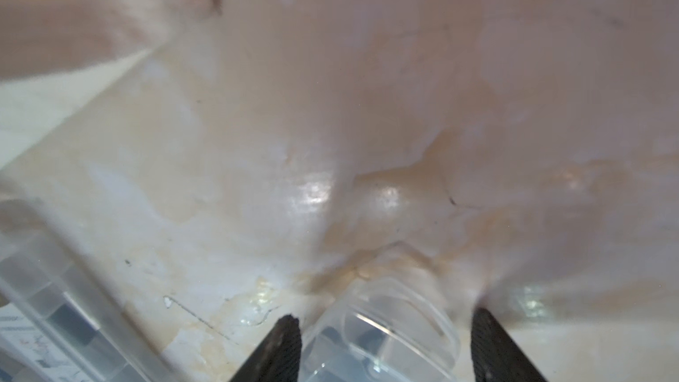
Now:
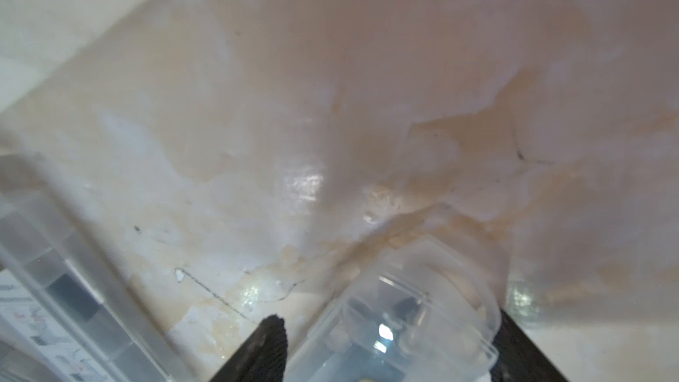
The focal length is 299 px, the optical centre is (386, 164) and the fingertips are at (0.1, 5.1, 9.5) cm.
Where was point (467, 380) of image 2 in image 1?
out of view
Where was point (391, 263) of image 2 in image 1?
[358, 295]
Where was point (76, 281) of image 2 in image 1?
[74, 310]
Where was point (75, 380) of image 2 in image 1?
out of view
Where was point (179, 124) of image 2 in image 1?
[156, 175]
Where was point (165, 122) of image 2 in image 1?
[144, 173]
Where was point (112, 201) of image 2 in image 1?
[104, 238]
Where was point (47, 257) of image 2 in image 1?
[48, 289]
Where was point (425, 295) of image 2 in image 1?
[389, 325]
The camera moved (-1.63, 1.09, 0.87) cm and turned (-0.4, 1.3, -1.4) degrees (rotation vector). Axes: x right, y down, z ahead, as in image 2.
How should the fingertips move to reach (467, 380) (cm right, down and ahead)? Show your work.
Same point in image 1: out of view, so can't triangulate
Estimated depth ≈ 8.2 cm
Right of the camera ≈ 2.2 cm
Down from the camera ≈ 5.6 cm
From the fingertips = (right, down, depth) − fingertips = (2.2, 5.6, 8.2) − (0.1, 5.1, 9.5) = (2.1, 0.5, -1.3) cm
Would closing now pinch that exact spot? maybe
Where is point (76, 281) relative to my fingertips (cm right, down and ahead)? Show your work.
Same point in image 1: (74, 310)
Lens distortion: small, but non-square pixels can throw off triangulation
Estimated depth ≈ 10.8 cm
Right of the camera ≈ -11.2 cm
Down from the camera ≈ 4.0 cm
From the fingertips = (right, down, depth) − fingertips = (-11.2, 4.0, 10.8) − (0.1, 5.1, 9.5) = (-11.3, -1.1, 1.3) cm
Would closing now pinch that exact spot? no
